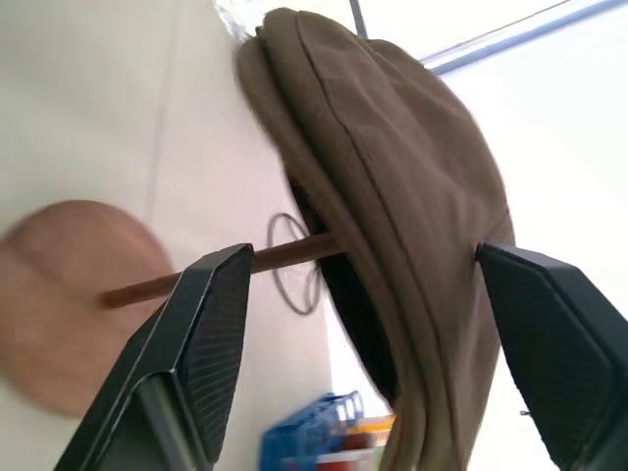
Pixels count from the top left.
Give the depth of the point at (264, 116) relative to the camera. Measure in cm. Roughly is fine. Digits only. 10
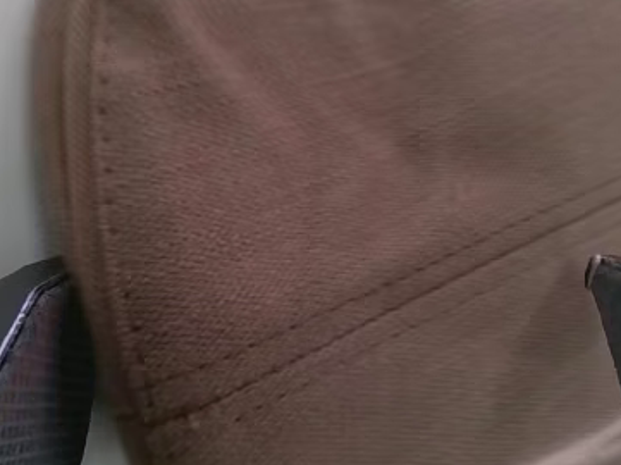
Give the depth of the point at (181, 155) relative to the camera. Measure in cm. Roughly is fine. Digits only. 8
